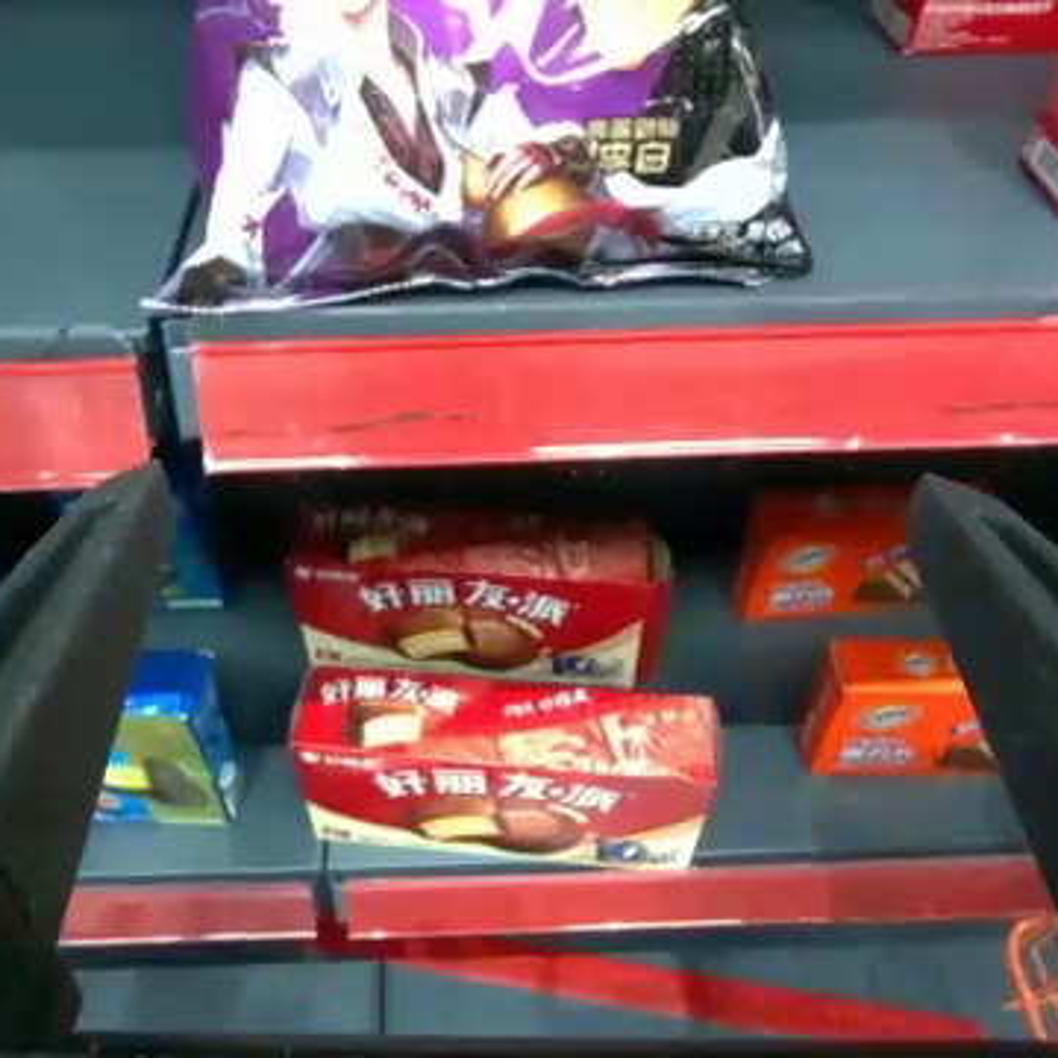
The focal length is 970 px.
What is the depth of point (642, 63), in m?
0.256
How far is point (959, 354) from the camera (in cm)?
29.9
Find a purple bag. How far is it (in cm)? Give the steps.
Pixel: (483, 133)
Edge pixels: (198, 155), (786, 155)
Apparent span = 786 - 198 = 588 px
Actual span ~ 16.8 cm
Distance from the camera = focal length * actual span / apparent span = 970 * 16.8 / 588 = 27.7 cm
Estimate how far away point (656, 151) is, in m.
0.265
